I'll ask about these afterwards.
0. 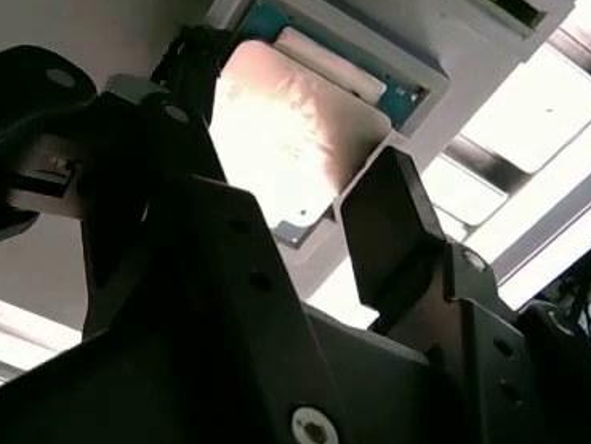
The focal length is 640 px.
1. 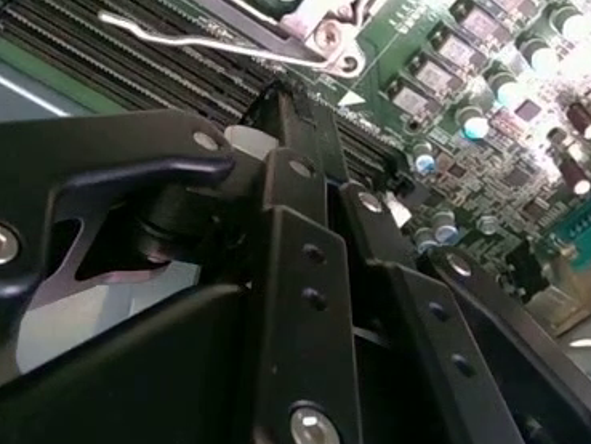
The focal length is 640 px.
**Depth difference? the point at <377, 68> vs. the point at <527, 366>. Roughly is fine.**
10 centimeters.

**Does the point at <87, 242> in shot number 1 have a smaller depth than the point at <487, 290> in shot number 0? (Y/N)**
Y.

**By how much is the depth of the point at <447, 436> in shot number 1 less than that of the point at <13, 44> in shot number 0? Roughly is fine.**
7 centimeters.

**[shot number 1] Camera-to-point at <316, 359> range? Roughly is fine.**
8 centimeters.

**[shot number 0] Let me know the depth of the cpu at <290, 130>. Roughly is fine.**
15 centimeters.

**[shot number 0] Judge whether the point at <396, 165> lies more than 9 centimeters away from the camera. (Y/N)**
Y.

